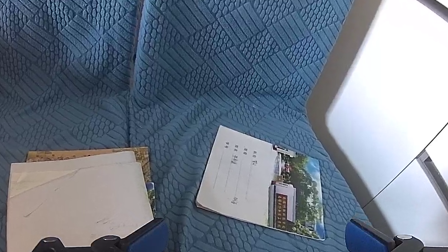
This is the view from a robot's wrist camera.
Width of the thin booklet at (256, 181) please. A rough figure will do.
~20 centimetres
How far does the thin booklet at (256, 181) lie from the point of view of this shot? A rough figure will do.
~44 centimetres
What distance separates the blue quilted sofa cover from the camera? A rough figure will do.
~39 centimetres
